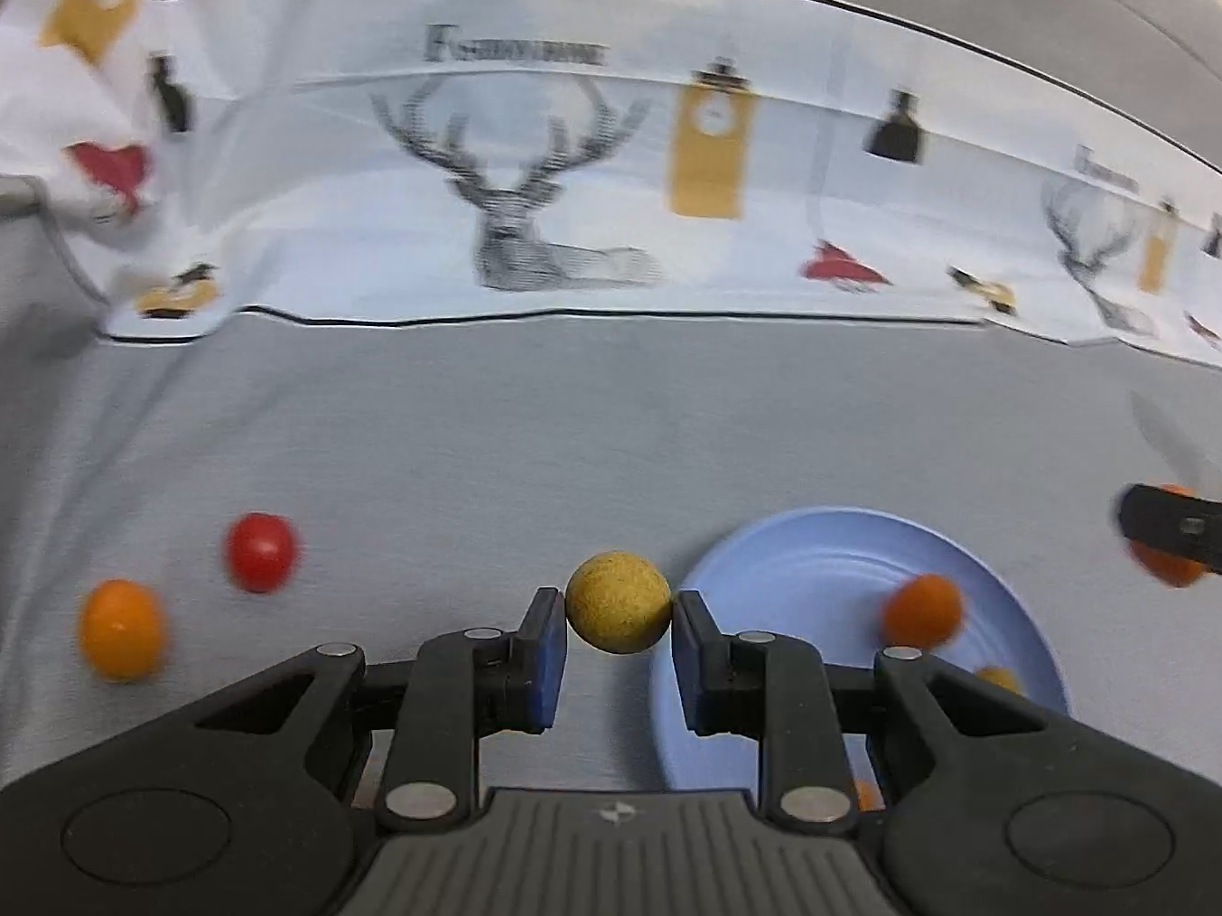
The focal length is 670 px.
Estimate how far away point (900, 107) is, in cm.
49.0
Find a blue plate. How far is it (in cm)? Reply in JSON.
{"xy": [813, 574], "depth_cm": 30.2}
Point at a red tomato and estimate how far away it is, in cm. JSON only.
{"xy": [261, 546], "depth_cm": 23.8}
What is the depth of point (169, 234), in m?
0.384
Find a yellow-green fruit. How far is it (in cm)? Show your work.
Pixel: (618, 595)
Edges: (618, 551), (618, 653)
Size in pixels = 653 - 551 = 102 px
Actual size ~ 2.4 cm
Distance = focal length * actual size / size in pixels = 670 * 2.4 / 102 = 15.8 cm
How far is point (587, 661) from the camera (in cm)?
26.2
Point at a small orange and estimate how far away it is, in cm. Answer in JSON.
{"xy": [121, 623], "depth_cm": 19.1}
